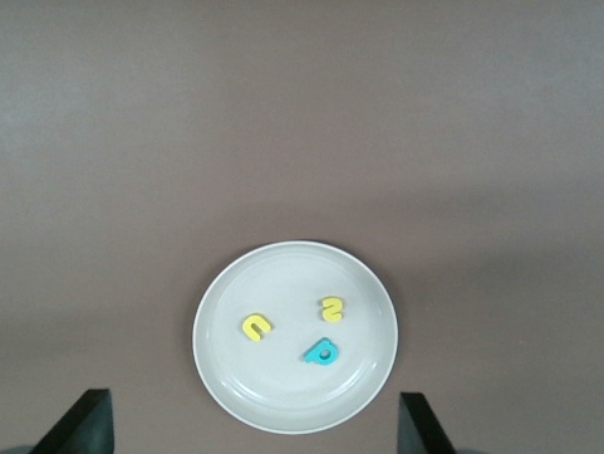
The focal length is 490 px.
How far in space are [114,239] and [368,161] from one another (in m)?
0.256

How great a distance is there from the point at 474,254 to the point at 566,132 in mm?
147

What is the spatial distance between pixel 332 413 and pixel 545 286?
25.3 cm

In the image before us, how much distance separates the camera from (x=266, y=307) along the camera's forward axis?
18.96 inches

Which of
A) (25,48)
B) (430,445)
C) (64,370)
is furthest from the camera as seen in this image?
(64,370)

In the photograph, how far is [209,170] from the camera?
45.9cm

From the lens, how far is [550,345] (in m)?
0.511

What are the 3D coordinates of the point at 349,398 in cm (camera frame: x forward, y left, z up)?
(49.4, -4.8, -17.4)

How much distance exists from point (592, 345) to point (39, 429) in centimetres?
58.5

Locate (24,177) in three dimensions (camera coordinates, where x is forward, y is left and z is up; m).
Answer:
(0.450, 0.262, 0.046)

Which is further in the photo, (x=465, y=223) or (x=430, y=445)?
(x=465, y=223)

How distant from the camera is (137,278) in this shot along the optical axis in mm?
474

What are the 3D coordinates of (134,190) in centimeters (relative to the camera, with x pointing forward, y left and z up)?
(45.8, 15.9, 3.5)

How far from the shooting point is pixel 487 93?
1.515 ft

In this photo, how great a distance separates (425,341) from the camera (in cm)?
50.3

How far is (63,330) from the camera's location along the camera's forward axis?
1.570 feet

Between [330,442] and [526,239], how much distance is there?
292mm

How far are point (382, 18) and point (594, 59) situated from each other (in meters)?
0.207

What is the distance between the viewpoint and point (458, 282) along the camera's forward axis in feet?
1.618

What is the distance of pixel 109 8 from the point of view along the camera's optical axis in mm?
428

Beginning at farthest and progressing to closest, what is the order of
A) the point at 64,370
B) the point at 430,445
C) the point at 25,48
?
the point at 64,370 > the point at 25,48 > the point at 430,445

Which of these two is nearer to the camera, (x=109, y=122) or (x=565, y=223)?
(x=109, y=122)
